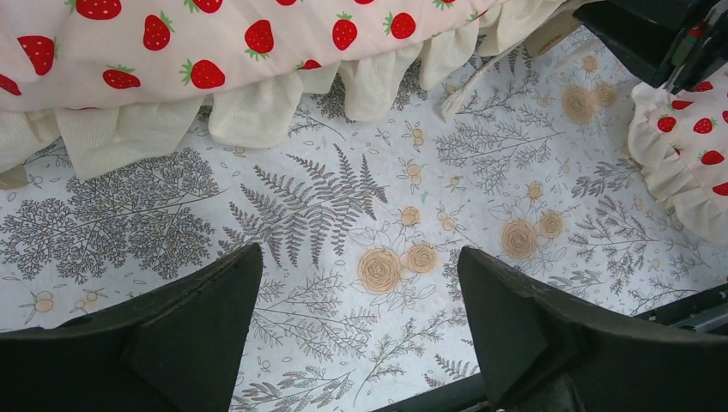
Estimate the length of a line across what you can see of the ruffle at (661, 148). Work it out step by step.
Actual span ≈ 17.9 cm
Edges: (632, 91), (708, 241)
Span in the image = √((708 − 632)² + (241 − 91)²) = 168 px
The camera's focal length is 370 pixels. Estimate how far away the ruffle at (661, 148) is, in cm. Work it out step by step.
Distance = focal length × actual span / span in the image = 370 × 17.9 / 168 = 39.4 cm
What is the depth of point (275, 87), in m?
0.253
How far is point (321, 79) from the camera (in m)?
0.261
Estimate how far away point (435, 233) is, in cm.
34.5
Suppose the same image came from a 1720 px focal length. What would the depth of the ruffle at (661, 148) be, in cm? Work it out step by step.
Distance = focal length × actual span / span in the image = 1720 × 17.9 / 168 = 183.3 cm
